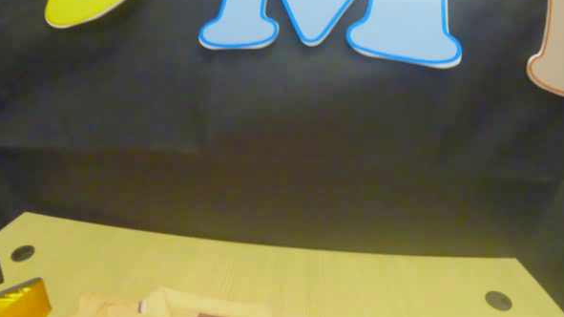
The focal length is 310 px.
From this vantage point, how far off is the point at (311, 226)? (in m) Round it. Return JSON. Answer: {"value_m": 0.47}
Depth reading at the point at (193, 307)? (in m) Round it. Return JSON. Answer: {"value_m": 0.33}
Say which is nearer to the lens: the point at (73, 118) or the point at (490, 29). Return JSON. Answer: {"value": "point at (490, 29)"}
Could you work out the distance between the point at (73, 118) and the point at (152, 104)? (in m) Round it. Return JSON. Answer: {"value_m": 0.17}
